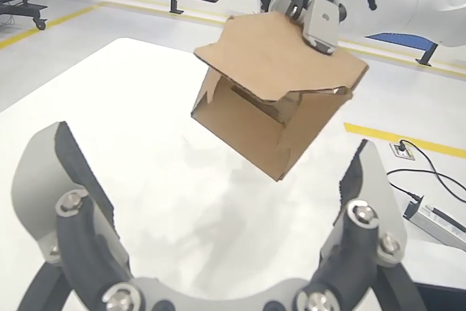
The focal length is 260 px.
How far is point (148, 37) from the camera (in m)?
2.385
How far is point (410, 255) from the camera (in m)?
0.619
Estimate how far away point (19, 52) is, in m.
1.827
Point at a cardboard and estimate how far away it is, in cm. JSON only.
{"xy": [268, 93], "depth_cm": 11.9}
